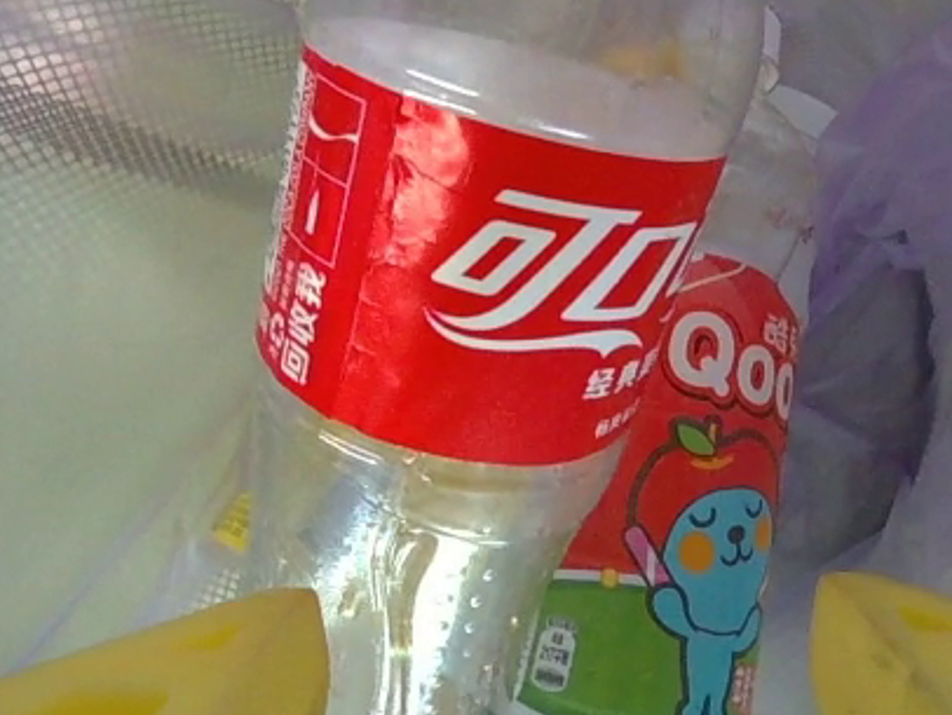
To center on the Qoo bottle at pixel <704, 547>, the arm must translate right.
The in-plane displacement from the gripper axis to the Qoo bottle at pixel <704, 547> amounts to 31 mm right and 65 mm down.
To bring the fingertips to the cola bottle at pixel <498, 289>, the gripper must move 8 mm left, 22 mm up and 33 mm forward.
